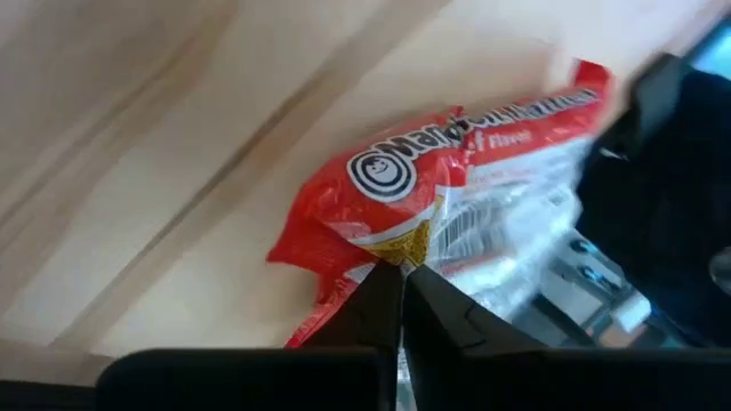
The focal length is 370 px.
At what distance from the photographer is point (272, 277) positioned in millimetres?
140

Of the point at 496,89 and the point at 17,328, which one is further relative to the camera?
the point at 496,89

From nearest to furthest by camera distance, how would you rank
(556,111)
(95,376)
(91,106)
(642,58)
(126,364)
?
(126,364) → (91,106) → (95,376) → (556,111) → (642,58)

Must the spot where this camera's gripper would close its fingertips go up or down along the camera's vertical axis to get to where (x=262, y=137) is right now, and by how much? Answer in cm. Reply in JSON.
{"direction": "up", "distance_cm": 4.0}

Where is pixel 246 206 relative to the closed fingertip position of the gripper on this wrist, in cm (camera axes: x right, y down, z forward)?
(-4.8, -2.0, 0.6)

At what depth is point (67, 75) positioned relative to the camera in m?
0.076

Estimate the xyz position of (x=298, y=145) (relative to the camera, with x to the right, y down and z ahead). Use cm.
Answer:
(-2.1, -1.9, 11.3)

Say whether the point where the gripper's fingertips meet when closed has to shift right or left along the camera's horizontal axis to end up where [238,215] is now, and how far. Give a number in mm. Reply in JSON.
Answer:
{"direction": "left", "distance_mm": 51}

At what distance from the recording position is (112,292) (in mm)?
109

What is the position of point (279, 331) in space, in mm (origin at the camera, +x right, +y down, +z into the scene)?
(-38, 53, 160)

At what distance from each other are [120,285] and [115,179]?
0.036 m

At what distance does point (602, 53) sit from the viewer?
0.163 metres

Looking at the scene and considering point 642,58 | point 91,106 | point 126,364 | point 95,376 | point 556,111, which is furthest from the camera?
point 642,58

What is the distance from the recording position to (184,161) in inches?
3.87

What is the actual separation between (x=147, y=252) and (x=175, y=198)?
0.020 m

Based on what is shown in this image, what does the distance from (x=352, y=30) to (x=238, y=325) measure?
0.115 m

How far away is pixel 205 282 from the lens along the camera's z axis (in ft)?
0.409

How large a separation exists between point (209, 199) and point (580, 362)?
0.331ft

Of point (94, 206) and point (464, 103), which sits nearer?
point (94, 206)

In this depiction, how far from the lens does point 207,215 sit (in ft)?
0.364

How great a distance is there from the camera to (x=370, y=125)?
12.2 cm

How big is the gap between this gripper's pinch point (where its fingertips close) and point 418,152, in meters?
0.037

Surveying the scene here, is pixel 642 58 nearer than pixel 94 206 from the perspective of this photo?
No

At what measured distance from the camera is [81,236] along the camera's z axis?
9.6 cm

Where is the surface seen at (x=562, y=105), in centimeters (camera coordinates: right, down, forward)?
(7.7, -4.1, 14.6)

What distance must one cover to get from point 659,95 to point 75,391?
0.946 feet
